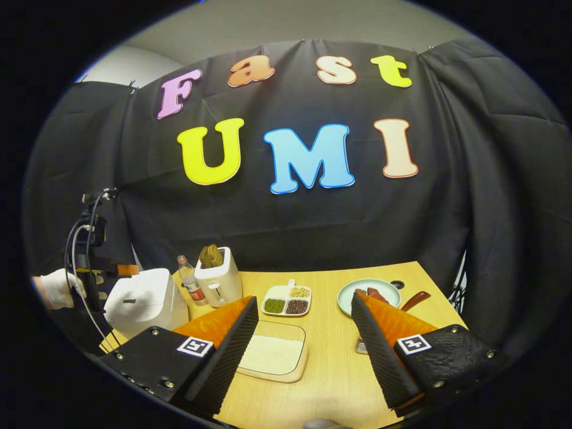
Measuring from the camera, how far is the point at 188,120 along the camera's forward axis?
0.714 metres

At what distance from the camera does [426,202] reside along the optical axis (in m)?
0.679

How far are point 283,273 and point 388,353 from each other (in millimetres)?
711

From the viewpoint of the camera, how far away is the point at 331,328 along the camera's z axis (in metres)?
0.415

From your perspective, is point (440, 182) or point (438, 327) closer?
point (438, 327)

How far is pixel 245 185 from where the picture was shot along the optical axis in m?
0.762

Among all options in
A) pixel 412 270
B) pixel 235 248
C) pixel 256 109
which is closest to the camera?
pixel 412 270

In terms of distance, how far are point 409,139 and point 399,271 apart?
0.633m

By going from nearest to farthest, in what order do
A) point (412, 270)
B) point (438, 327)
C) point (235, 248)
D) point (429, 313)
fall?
point (438, 327), point (429, 313), point (412, 270), point (235, 248)

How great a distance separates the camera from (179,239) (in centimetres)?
84.1

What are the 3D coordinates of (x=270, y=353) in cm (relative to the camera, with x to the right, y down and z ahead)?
(-4.6, 36.5, 33.5)

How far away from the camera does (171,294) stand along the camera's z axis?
421mm

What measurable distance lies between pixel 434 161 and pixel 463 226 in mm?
364

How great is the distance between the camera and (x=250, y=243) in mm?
814

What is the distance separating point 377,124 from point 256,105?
516mm

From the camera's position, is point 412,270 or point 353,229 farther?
point 353,229

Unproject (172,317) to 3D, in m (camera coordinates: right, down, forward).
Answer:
(-0.294, 0.288, 0.349)

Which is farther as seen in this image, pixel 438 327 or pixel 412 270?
pixel 412 270

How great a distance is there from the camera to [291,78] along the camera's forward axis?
0.641 meters

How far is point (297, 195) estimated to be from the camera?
2.465 ft

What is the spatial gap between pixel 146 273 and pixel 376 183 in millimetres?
944

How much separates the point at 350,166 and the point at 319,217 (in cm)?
26.6

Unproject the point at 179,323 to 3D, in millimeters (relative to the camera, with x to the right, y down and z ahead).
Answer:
(-296, 323, 372)
